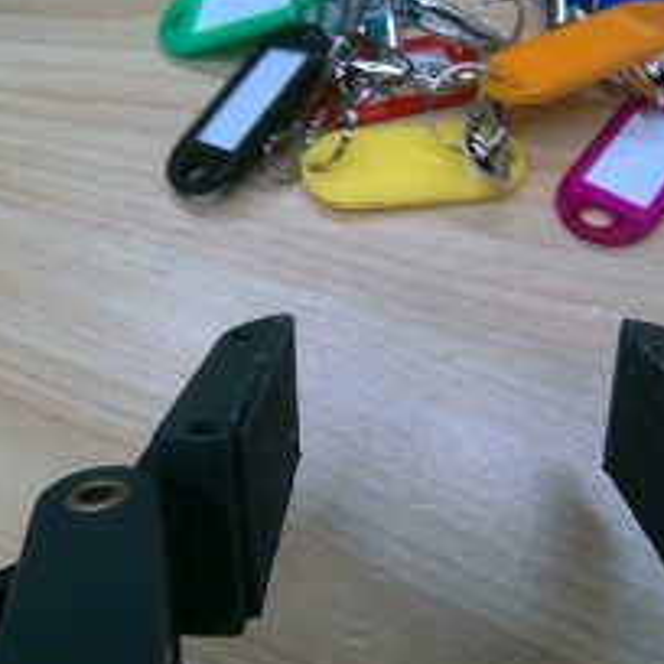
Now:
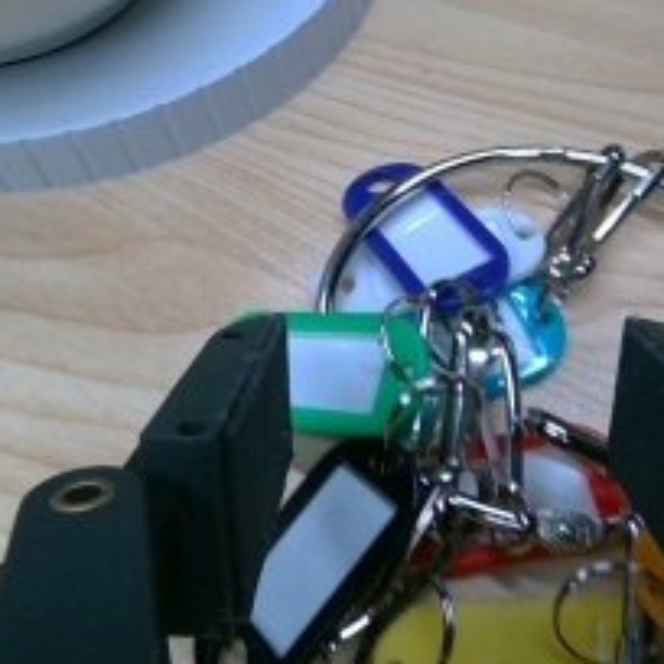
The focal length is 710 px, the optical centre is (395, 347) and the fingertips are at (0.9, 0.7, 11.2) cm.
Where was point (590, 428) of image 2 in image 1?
[450, 1]
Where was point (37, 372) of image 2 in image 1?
[24, 45]
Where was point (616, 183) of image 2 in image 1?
out of view
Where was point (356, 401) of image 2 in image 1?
[277, 3]
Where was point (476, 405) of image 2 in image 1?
out of view
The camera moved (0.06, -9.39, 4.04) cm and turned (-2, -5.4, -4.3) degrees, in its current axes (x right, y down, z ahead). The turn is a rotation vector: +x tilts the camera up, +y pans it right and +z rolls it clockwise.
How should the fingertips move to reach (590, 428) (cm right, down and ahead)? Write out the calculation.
Match in image 1: (450, 1)
Lens distortion: small
Without the rotation = (450, 1) rotated by (2, 5.4, 4.3) degrees = (547, -27)
Shift in y = -27 − 428 = -455 px
Pixels from centre = -27 − 347 = -374 px
Depth = (focal length × move down − pixels from centre × move ahead) ÷ shift = (710 × (-9.39) − (-374) × 4.04) ÷ (-455) = (-6666.9 − (-1510.96)) ÷ (-455) = -5155.94 ÷ (-455) = 11.3 cm
Right of the camera = (x − centre x) × depth ÷ focal length = (590 − 395) × 11.3 ÷ 710 = 3.1 cm
Down from the camera = (y − centre y) × depth ÷ focal length = (428 − 347) × 11.3 ÷ 710 = 1.3 cm
Offset = (right, down, depth) − fingertips = (3.1, 1.3, 11.3) − (0.9, 0.7, 11.2) = (2.2, 0.6, 0.1) cm
Between the fingers? maybe
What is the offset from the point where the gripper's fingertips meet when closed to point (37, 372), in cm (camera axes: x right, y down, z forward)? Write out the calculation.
Match in image 1: (24, 45)
Lens distortion: small
Without the rotation = (24, 45) rotated by (2, 5.4, 4.3) degrees = (124, 5)
Shift in y = 5 − 372 = -367 px
Pixels from centre = 5 − 347 = -342 px
Depth = (focal length × move down − pixels from centre × move ahead) ÷ shift = (710 × (-9.39) − (-342) × 4.04) ÷ (-367) = (-6666.9 − (-1381.68)) ÷ (-367) = -5285.22 ÷ (-367) = 14.4 cm
Right of the camera = (x − centre x) × depth ÷ focal length = (37 − 395) × 14.4 ÷ 710 = -7.3 cm
Down from the camera = (y − centre y) × depth ÷ focal length = (372 − 347) × 14.4 ÷ 710 = 0.5 cm
Offset = (right, down, depth) − fingertips = (-7.3, 0.5, 14.4) − (0.9, 0.7, 11.2) = (-8.2, -0.2, 3.2) cm
Between the fingers? no
